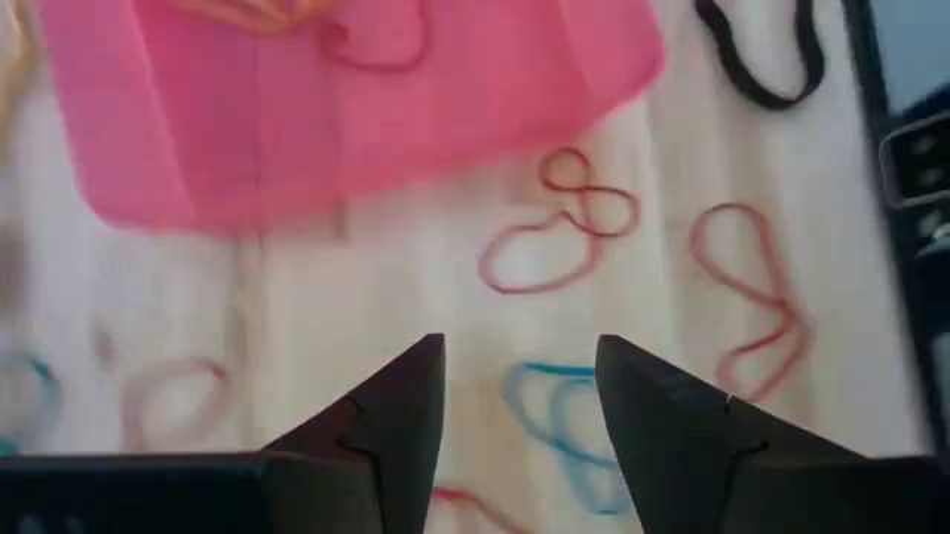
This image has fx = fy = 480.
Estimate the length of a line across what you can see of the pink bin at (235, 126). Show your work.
True size: about 25.3 cm
Edge pixels: (64, 116), (600, 116)
Size in the image = 600 - 64 = 536 px
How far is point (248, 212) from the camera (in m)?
0.255
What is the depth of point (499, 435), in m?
0.256
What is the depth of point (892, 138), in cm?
28.4
